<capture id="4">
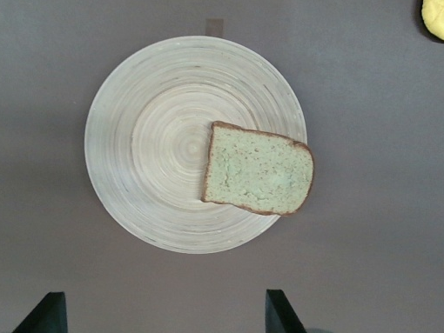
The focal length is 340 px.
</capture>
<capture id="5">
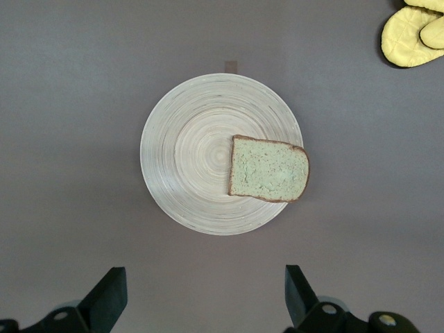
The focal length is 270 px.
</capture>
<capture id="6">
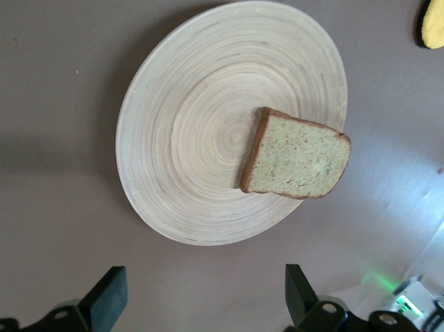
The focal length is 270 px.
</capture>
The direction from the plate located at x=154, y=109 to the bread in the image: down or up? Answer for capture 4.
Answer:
Down
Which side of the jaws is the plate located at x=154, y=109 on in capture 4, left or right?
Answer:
Left
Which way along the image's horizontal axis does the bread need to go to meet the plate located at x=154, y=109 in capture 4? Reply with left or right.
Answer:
Left
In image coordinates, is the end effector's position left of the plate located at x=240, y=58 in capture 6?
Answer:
Yes
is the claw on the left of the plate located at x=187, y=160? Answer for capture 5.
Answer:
No
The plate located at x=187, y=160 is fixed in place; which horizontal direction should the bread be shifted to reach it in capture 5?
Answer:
Left
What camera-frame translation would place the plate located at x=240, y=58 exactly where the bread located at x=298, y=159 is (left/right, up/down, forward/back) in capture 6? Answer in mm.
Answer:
Right by 82 mm, down by 107 mm, forward by 74 mm
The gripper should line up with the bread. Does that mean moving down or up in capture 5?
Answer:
Up
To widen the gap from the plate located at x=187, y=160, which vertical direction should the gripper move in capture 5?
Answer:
Down
